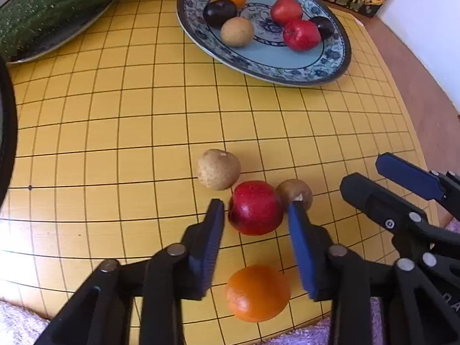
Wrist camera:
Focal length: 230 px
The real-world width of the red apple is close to 2.9 cm.
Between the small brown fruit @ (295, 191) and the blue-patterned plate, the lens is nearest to the small brown fruit.
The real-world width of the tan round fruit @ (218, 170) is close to 2.4 cm.
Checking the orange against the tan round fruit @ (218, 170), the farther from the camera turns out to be the tan round fruit.
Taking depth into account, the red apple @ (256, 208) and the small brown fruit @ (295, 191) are 2.9 cm apart.
